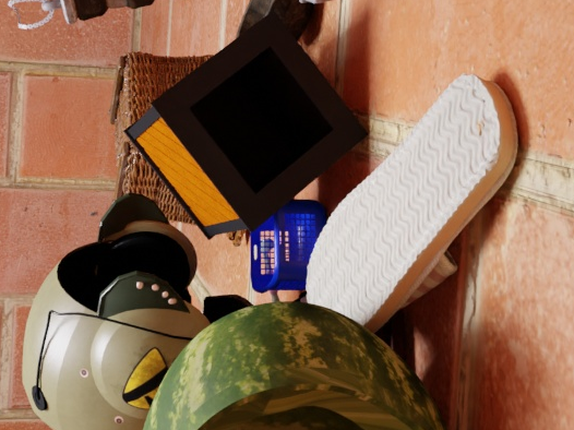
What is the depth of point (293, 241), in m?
1.003
